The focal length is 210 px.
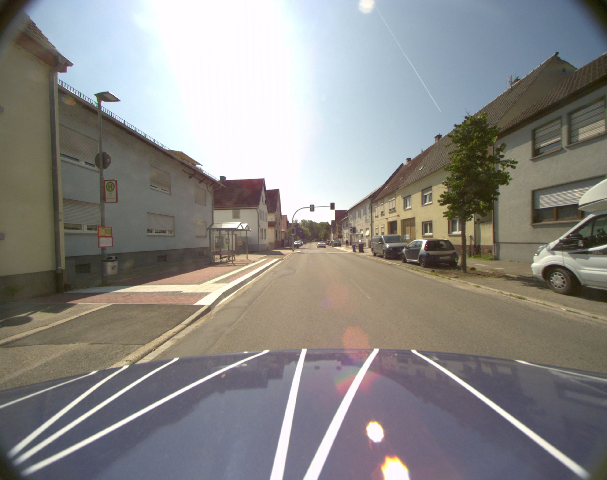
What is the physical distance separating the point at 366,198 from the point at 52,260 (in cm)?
4208

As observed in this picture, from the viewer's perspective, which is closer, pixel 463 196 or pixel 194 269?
pixel 463 196

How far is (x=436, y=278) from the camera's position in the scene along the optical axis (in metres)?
8.75

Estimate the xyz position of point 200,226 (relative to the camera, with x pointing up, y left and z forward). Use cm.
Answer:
(135, 863, 1770)

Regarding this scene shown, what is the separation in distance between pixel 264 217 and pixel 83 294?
25.7 meters

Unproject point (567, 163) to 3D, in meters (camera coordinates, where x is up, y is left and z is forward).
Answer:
(3.31, -11.03, 8.94)

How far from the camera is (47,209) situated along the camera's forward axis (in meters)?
5.92

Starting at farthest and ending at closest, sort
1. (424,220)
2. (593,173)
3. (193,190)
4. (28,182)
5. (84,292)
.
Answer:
1. (424,220)
2. (193,190)
3. (593,173)
4. (84,292)
5. (28,182)

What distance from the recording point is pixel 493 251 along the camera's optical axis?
1253 cm

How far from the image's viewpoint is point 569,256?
517 centimetres

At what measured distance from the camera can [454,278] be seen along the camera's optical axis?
8.75m

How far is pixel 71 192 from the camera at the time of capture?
822cm

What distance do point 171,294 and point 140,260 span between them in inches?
277

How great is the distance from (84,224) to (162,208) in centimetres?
460

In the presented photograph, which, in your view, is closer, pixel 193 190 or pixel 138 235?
pixel 138 235

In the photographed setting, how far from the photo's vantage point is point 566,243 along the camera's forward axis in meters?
5.24

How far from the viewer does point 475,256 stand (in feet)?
45.0

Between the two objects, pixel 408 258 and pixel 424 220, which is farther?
pixel 424 220

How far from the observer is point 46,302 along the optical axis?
5.68 m

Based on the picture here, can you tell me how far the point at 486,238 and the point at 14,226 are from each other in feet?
65.3

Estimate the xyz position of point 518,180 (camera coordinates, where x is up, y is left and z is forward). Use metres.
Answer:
(3.16, -11.01, 10.97)

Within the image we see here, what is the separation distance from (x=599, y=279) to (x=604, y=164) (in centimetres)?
672

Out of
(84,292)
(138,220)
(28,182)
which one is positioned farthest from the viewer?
(138,220)
